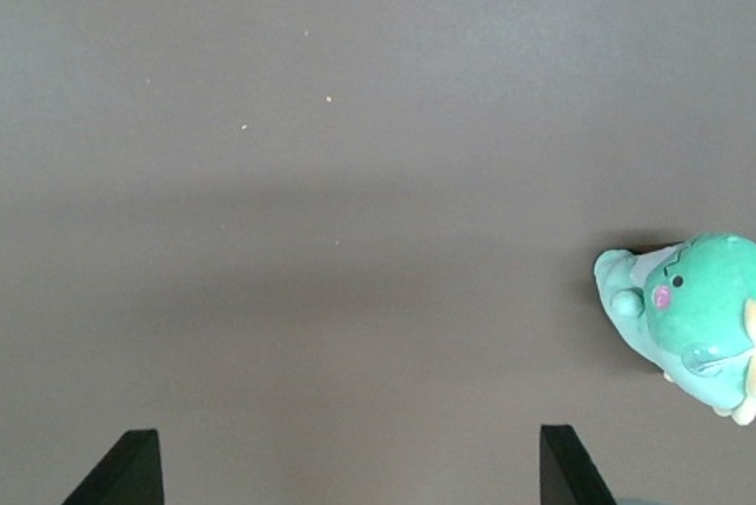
Operator: Tell me the along-axis distance from the gripper's tips to the green plush dinosaur seen at (706,320). Use millimetres. Use a full sentence.
Robot: The forward offset of the green plush dinosaur seen at (706,320) from the gripper's fingertips along the gripper's axis is 259 mm.
Operator: Estimate the left/right move needed to align the gripper with the green plush dinosaur seen at (706,320). Use millimetres. Use a full sentence.
Robot: For the fingers to line up with the green plush dinosaur seen at (706,320), the hand should shift 223 mm right.
